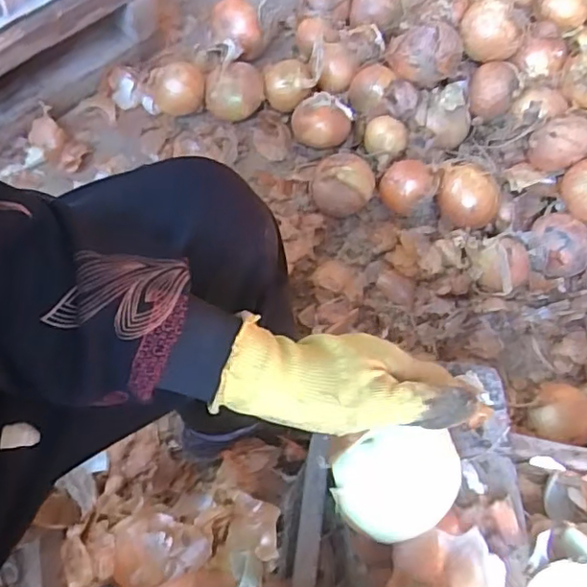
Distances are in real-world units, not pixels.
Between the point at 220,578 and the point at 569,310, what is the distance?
55.3cm

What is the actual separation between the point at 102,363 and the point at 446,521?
0.237 m

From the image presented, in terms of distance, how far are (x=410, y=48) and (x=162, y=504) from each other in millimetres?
670

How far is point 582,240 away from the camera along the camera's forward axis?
2.524ft

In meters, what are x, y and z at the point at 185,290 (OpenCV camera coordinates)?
(-0.053, -0.002, 0.289)

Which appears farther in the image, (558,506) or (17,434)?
(558,506)

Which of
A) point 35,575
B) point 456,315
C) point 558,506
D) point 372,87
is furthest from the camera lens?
point 372,87

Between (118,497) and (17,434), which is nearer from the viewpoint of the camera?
(17,434)

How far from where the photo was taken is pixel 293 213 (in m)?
0.819

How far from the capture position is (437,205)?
81.9cm

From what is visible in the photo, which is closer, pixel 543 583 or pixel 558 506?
pixel 543 583

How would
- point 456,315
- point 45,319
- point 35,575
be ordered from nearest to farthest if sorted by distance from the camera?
point 45,319
point 35,575
point 456,315

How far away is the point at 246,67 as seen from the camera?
0.868 metres

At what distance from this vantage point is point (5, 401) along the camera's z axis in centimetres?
30.9

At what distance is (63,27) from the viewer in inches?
29.94

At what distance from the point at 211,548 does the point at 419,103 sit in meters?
0.650

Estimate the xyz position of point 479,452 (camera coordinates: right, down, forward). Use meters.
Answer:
(0.133, 0.114, 0.423)

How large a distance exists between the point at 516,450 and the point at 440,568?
0.123 meters

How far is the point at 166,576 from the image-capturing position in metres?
0.597

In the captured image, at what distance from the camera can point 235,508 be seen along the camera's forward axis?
0.616m

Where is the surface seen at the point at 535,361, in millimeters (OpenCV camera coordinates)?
(317, 88, 769)

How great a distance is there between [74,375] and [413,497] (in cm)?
20.4

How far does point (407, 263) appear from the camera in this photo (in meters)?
0.804
